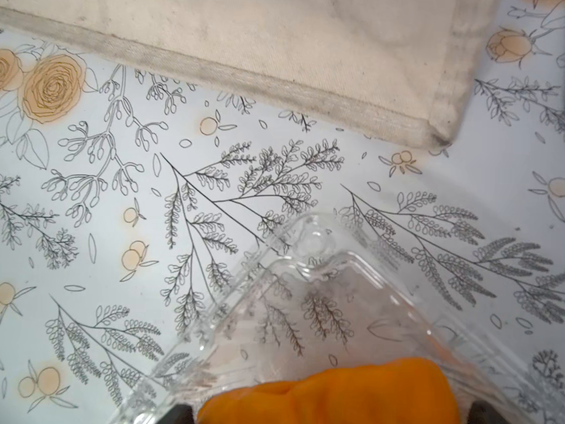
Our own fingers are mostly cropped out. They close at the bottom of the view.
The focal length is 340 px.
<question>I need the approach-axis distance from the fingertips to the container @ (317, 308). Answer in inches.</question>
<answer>2.0</answer>
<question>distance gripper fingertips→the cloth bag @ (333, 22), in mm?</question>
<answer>135</answer>
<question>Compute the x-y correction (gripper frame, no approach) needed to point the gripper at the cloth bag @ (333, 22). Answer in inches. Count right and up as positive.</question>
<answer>0.1, 3.8</answer>
